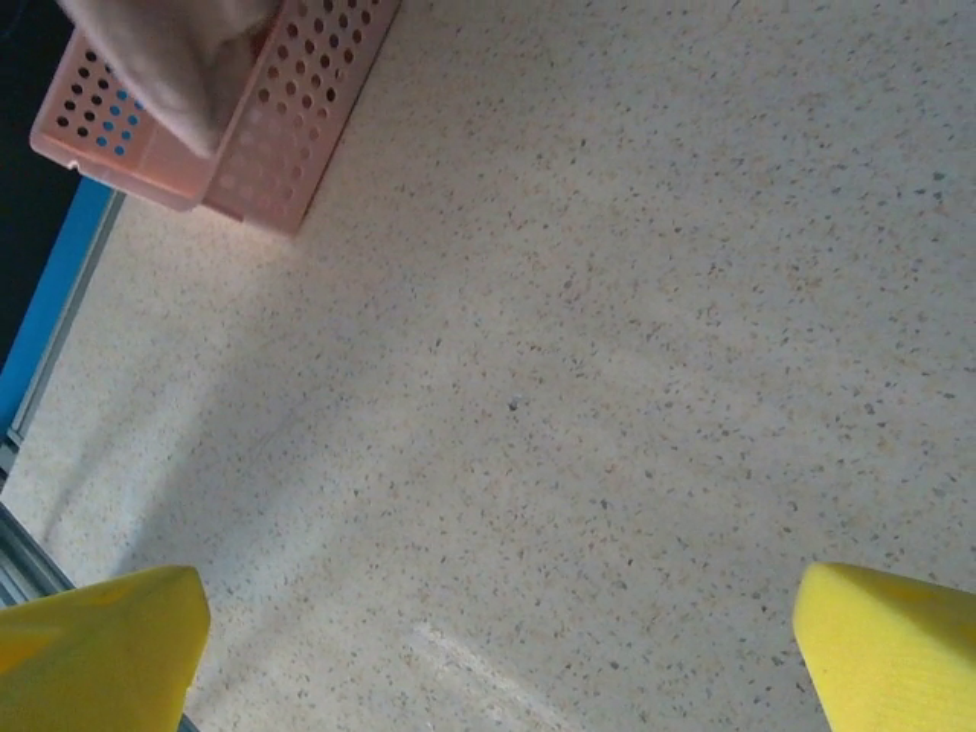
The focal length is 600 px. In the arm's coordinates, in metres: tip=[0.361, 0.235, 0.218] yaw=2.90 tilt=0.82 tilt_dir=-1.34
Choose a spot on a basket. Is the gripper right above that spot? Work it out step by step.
Basket: at (310, 72)
Where the gripper would land: (695, 546)
Error right in the picture ~ -0.205 m
Error up in the picture ~ 0.298 m
Picture right, in the arm's axes = (cos(yaw), sin(yaw)) = (cos(2.90), sin(2.90)) = (-0.971, 0.239)
Picture up, in the arm's axes = (-sin(yaw), cos(yaw)) = (-0.239, -0.971)
Move = error right * picture right + error up * picture up = -0.205 * (-0.971, 0.239) + 0.298 * (-0.239, -0.971) = (0.128, -0.338) m
Target = tip + move = (0.361, 0.235) + (0.128, -0.338) = (0.489, -0.103) m
Distance to move = sqrt(0.128**2 + (-0.338)**2) = 0.361 m
Lined up (within 0.02 m)? 0.361 >= 0.02, so no
